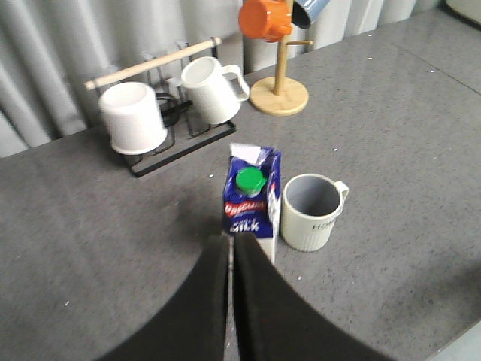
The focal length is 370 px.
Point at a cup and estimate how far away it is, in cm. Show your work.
Location: (313, 198)
Opposite edges: (296, 248), (321, 175)
Apparent span = √((321 − 296)² + (248 − 175)²) = 77 px
Actual span ≈ 11.9 cm
Depth = focal length × actual span / apparent span = 370 × 11.9 / 77 = 57.2 cm
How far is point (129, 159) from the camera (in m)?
0.71
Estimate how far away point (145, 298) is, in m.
0.53
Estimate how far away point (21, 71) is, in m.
0.66
